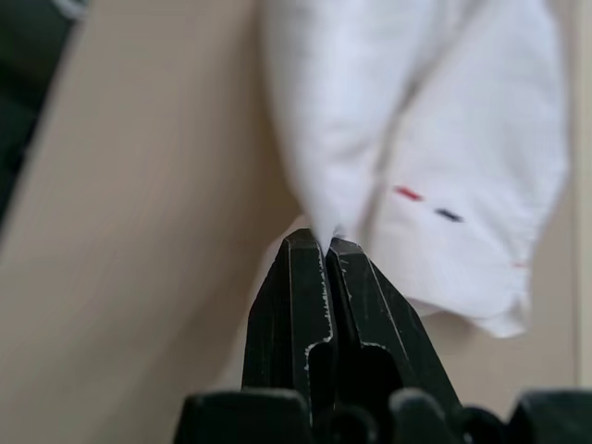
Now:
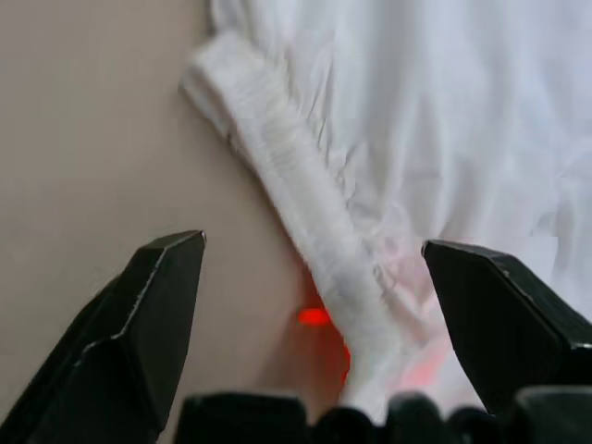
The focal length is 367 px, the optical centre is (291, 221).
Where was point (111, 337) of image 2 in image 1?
on the gripper
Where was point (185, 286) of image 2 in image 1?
on the gripper
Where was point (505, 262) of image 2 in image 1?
on the gripper
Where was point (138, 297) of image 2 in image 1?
on the gripper
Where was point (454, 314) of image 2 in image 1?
on the gripper
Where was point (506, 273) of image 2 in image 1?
on the gripper
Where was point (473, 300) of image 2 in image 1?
on the gripper
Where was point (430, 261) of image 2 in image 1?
on the gripper
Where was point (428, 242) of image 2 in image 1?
on the gripper
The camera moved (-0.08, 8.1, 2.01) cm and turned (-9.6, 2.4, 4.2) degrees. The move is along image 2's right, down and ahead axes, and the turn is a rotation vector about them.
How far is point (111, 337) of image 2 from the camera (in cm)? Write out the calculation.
In image 1: it moves with the camera, so can't triangulate
Depth ~ 5.7 cm
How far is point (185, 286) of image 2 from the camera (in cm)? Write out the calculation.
In image 1: it moves with the camera, so can't triangulate
Depth ~ 8.4 cm
